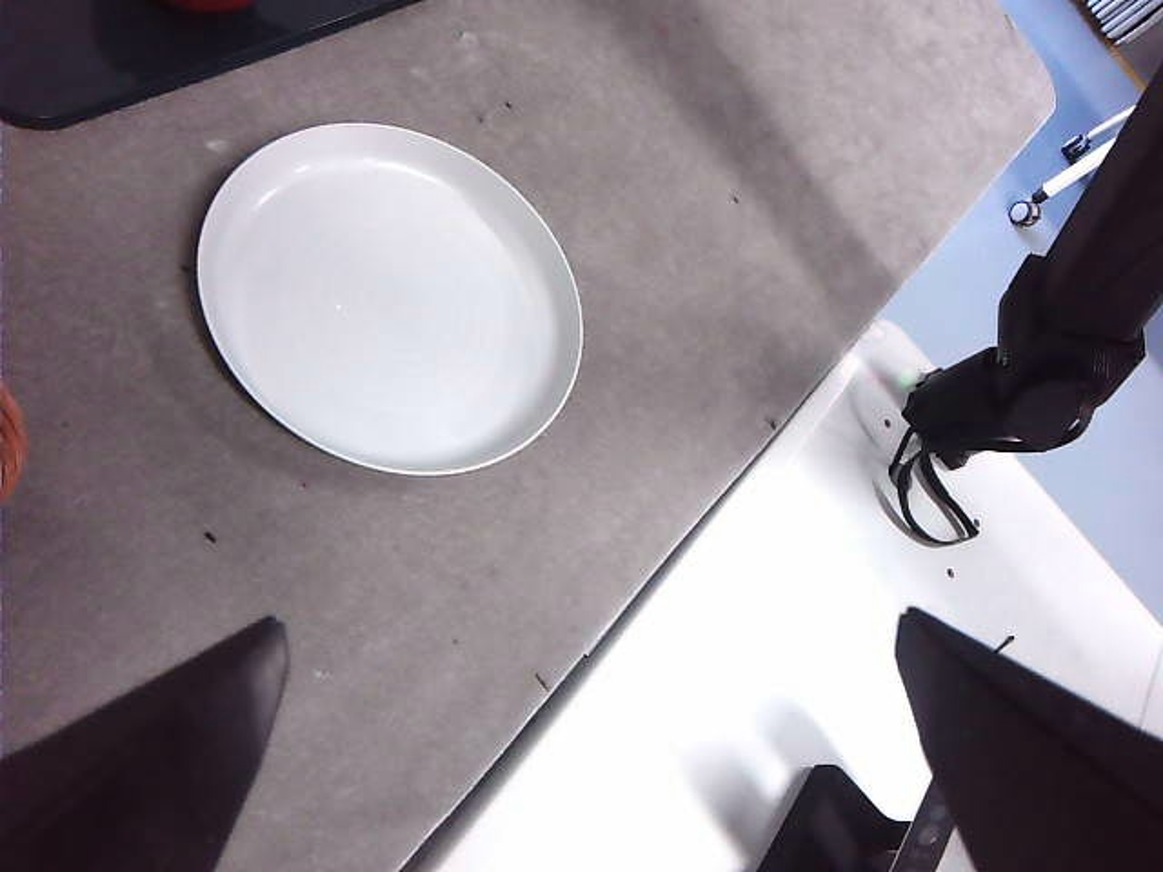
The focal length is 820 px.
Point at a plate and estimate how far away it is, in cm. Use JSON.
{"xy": [393, 307], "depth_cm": 41.3}
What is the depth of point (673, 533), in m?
0.45
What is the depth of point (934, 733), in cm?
10.9
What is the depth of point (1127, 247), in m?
0.40
